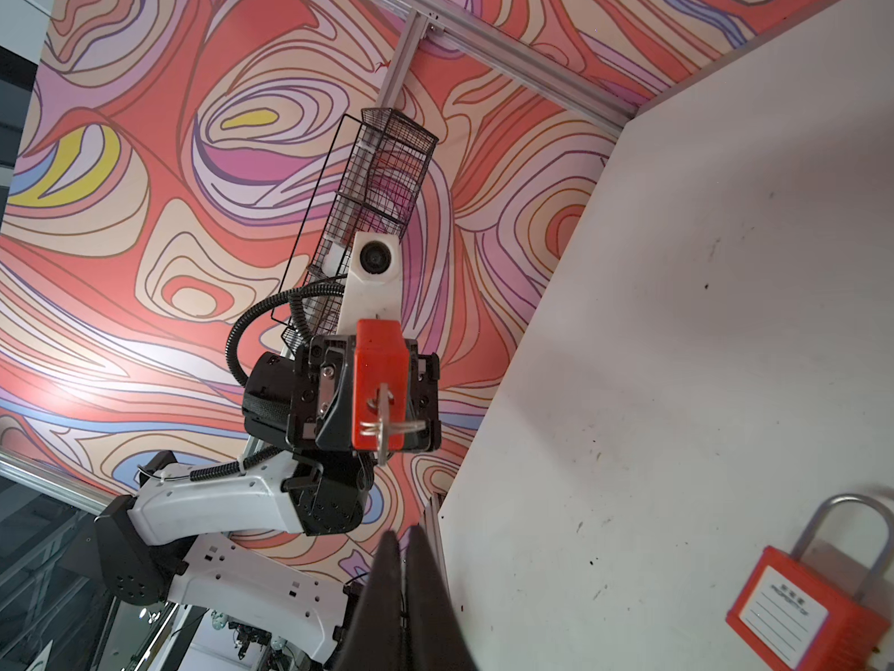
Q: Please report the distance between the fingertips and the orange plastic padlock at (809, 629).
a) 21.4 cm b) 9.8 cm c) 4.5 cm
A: a
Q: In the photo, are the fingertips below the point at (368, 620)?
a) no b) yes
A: a
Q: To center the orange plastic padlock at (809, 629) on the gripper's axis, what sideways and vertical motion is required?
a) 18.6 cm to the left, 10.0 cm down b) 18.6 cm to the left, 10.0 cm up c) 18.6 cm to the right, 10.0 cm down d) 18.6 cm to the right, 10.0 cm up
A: c
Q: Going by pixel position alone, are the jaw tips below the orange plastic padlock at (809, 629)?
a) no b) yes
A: a
